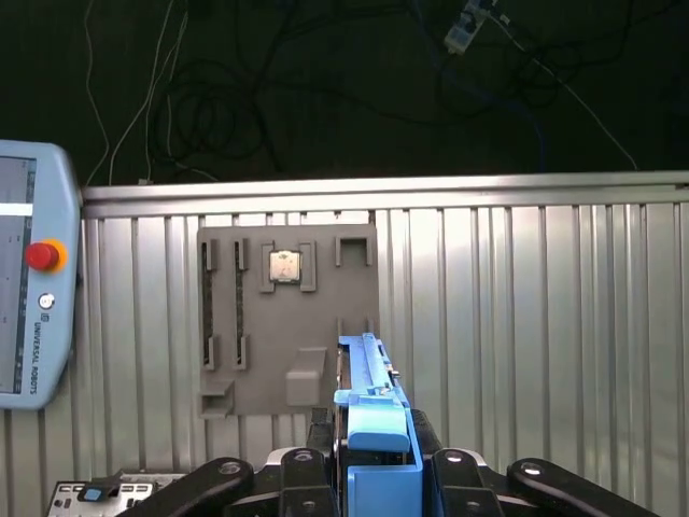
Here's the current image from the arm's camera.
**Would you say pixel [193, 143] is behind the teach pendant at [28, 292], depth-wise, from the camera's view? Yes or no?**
Yes

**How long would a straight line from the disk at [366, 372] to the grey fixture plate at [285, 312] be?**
Around 0.317 meters

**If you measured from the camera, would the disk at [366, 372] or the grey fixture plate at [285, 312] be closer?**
The disk

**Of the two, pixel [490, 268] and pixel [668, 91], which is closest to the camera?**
Pixel [490, 268]

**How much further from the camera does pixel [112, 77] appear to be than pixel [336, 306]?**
Around 0.840 meters

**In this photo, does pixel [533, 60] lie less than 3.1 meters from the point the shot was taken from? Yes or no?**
Yes

